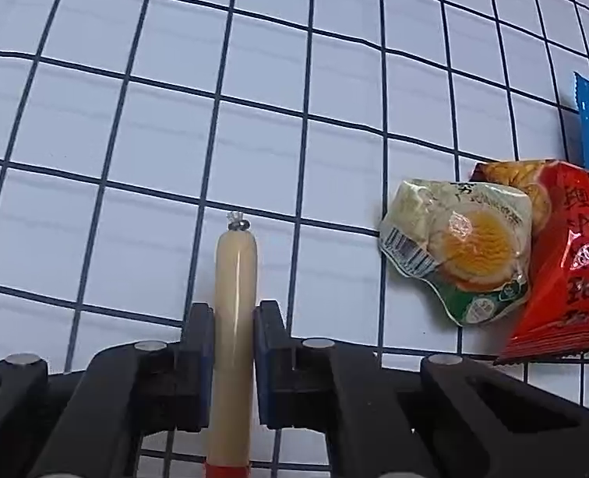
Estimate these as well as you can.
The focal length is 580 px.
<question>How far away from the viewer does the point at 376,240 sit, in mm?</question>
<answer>Roughly 233 mm.</answer>
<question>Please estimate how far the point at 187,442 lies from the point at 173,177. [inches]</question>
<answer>About 3.8 in apart.</answer>
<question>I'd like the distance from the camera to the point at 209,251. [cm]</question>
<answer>Around 20.9 cm.</answer>
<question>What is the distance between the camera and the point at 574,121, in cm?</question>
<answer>29.7 cm or so.</answer>
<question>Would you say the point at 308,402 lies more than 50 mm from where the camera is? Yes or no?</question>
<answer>Yes</answer>
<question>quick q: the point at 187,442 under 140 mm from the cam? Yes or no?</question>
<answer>No</answer>
